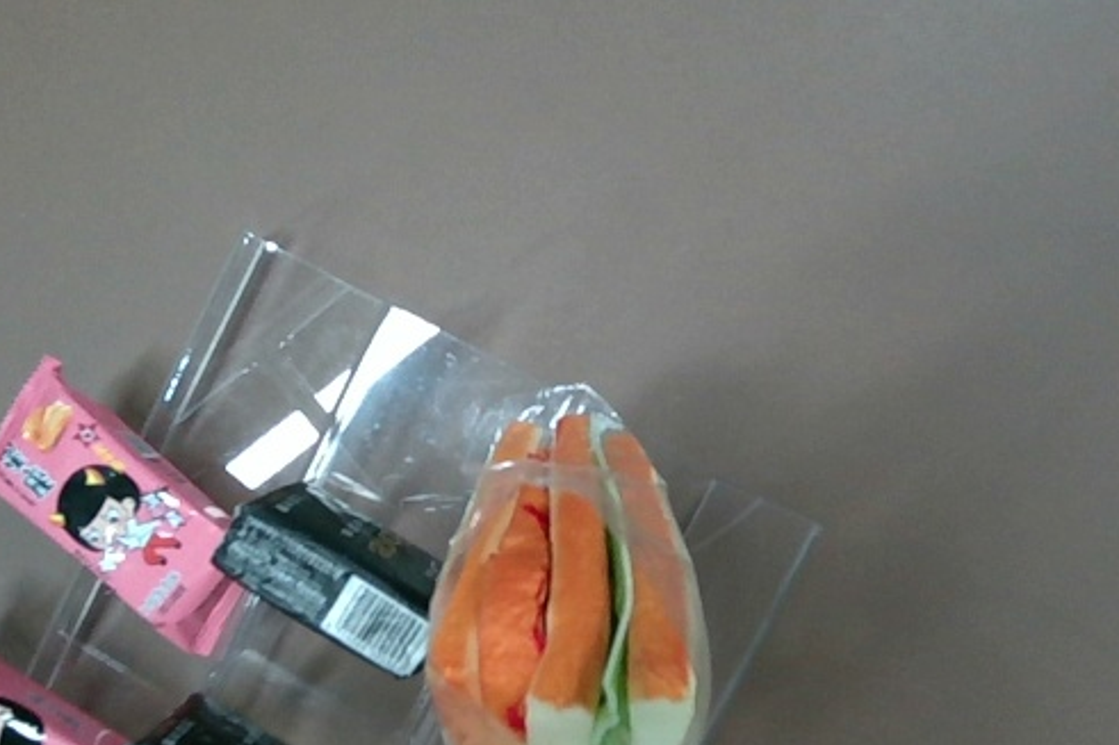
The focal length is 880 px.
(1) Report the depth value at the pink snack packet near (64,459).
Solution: 339 millimetres
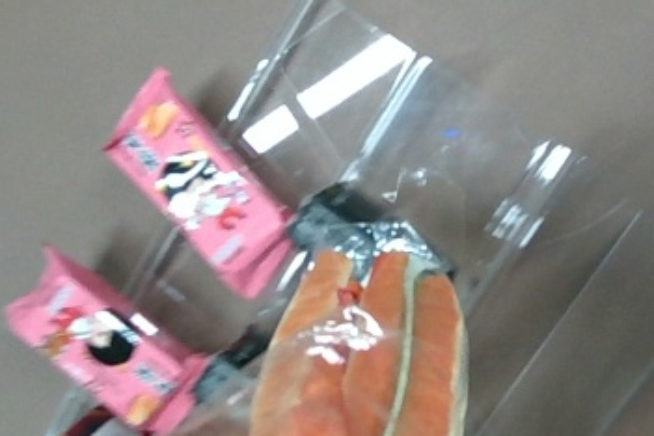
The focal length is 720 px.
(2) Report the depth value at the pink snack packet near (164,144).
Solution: 383 millimetres
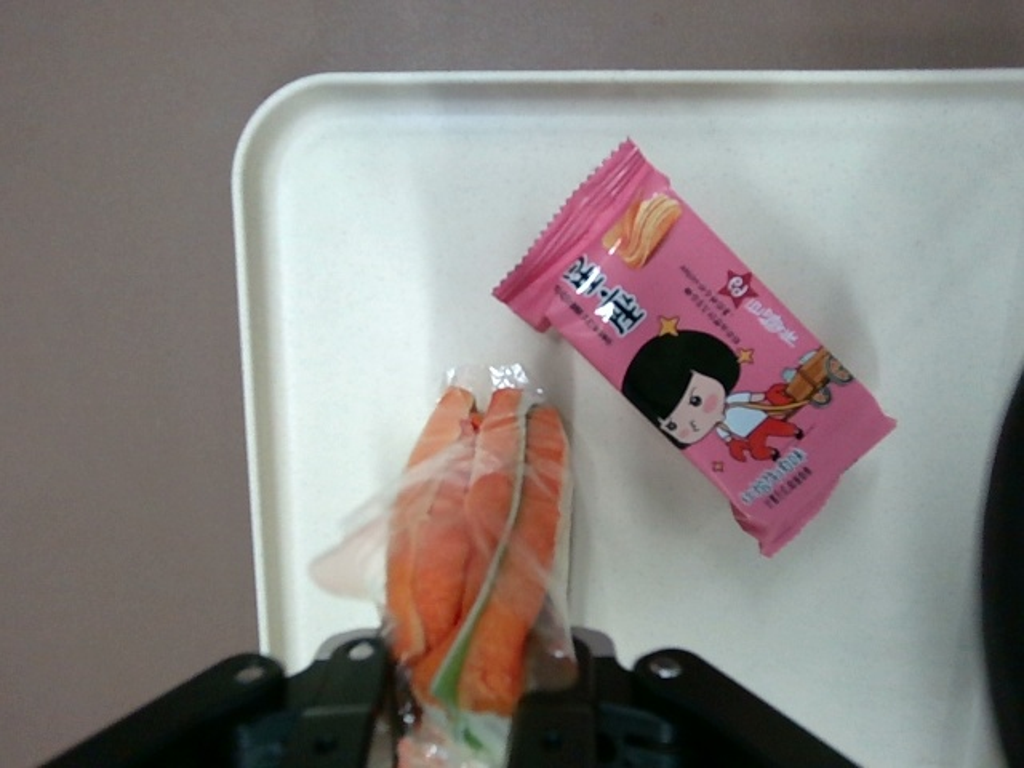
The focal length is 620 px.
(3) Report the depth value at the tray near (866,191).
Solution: 189 millimetres
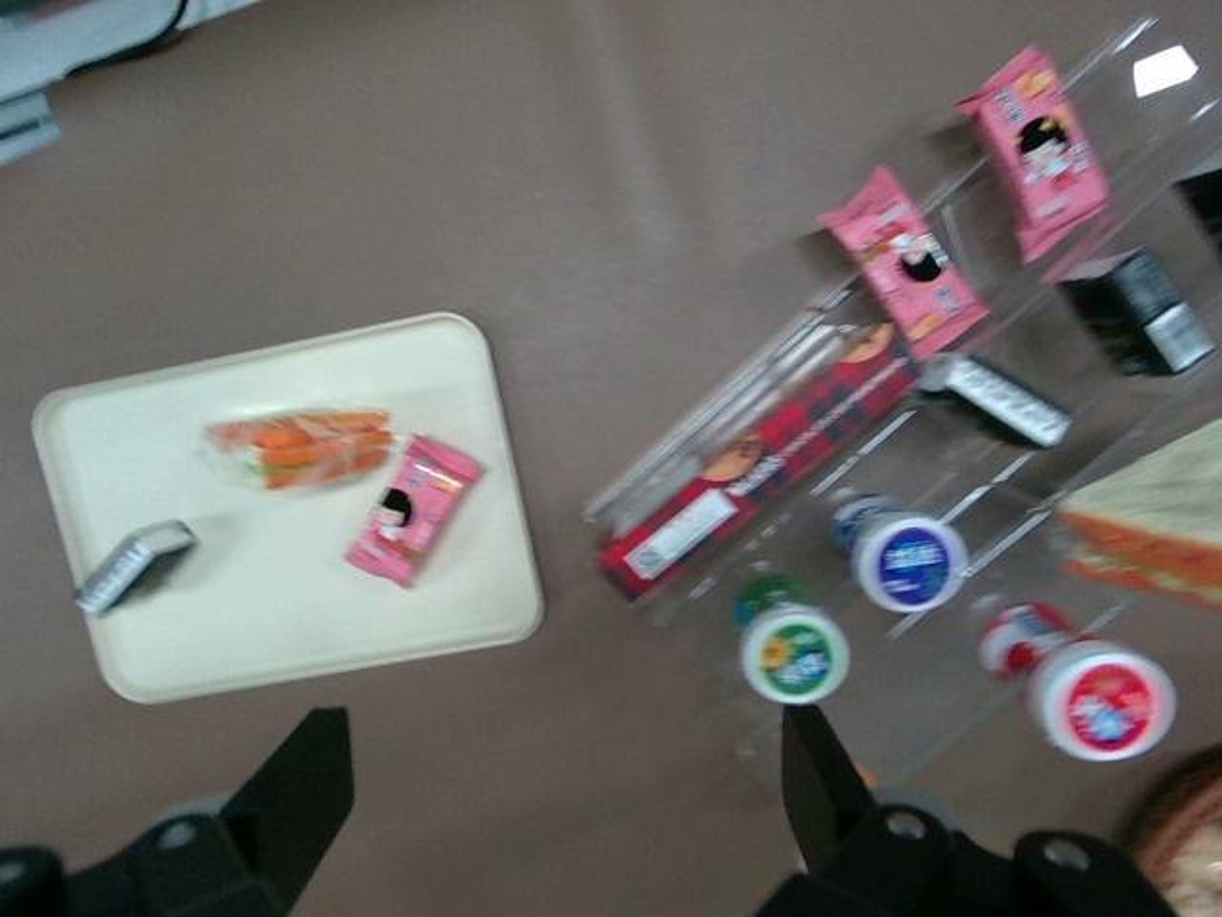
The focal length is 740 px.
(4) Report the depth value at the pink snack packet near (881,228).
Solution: 481 millimetres
